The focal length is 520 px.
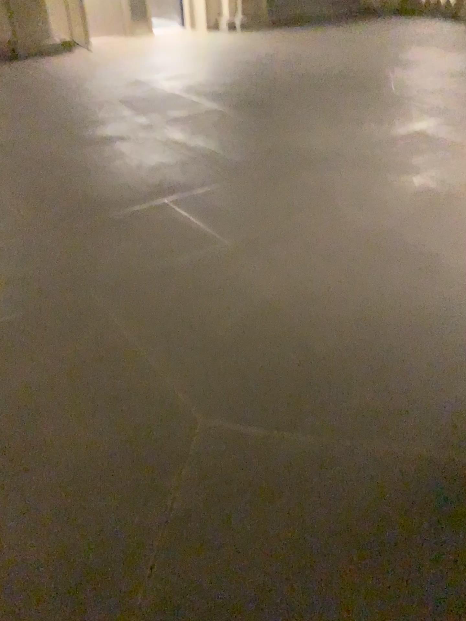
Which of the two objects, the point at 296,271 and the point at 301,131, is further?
the point at 301,131

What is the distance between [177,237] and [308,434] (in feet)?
4.93

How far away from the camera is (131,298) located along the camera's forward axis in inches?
92.4

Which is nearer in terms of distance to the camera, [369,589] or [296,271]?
[369,589]

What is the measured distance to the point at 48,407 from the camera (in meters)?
1.79

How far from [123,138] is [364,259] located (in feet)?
8.81

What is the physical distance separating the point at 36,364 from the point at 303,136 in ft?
10.2

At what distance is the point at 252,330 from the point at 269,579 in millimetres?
1021

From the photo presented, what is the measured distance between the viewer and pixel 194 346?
2039 millimetres

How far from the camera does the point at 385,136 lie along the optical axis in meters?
4.20

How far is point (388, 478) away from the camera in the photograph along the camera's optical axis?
1500 millimetres

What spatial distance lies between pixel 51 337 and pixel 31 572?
3.32 feet

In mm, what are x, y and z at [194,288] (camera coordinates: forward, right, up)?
(2400, -175, 70)

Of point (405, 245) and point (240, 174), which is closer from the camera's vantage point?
point (405, 245)

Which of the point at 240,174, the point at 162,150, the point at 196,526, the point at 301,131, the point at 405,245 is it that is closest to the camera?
the point at 196,526

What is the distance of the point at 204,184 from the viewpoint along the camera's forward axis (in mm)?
3443

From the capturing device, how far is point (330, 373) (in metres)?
1.89

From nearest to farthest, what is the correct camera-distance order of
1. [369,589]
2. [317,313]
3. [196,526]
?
[369,589], [196,526], [317,313]

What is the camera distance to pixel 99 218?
3059 mm

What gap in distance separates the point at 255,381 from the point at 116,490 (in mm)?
611

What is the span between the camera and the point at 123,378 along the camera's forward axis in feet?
6.22

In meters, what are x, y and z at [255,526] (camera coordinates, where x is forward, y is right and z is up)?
(1.39, 0.06, -0.60)

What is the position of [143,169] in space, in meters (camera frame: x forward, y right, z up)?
(3.72, -0.64, 0.96)
